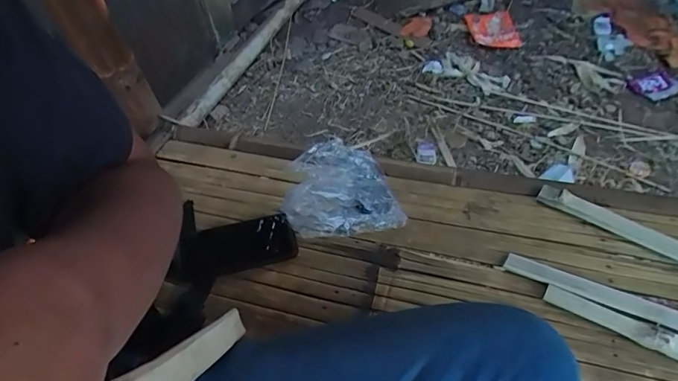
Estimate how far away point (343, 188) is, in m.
0.645
